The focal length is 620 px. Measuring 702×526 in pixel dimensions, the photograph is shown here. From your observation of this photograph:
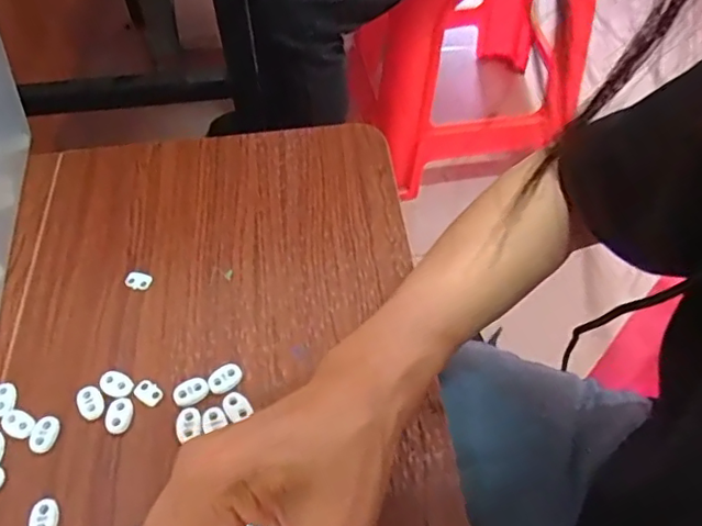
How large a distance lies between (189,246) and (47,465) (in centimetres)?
17.8

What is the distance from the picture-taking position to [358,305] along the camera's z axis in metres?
0.439

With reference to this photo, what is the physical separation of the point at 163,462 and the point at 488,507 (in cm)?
25.5

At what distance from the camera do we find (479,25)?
136.8 centimetres

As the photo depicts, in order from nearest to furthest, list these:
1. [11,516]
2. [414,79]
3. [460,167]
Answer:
[11,516] < [414,79] < [460,167]

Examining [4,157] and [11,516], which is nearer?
[11,516]

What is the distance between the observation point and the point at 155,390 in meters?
0.399

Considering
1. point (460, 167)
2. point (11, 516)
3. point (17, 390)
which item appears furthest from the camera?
point (460, 167)

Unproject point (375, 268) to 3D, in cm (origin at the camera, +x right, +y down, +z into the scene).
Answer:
(1.7, 0.4, 45.7)

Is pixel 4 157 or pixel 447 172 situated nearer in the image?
pixel 4 157

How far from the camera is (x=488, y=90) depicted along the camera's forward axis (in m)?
1.451

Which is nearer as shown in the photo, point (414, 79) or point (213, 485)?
point (213, 485)

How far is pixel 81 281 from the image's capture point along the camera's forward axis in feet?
1.473

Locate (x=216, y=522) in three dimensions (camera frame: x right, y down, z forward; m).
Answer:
(-0.048, 0.093, 0.224)

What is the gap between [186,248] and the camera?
465 millimetres

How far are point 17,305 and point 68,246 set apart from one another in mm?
59

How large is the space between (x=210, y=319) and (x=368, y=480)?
0.721 feet

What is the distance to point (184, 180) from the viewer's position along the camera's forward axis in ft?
1.668

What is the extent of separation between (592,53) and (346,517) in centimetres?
99.1

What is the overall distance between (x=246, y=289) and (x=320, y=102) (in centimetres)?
55.1

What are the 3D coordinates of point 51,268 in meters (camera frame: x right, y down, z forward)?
(-0.228, 0.004, 0.456)

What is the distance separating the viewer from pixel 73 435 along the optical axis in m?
0.381

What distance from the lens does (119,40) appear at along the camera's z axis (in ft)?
5.044
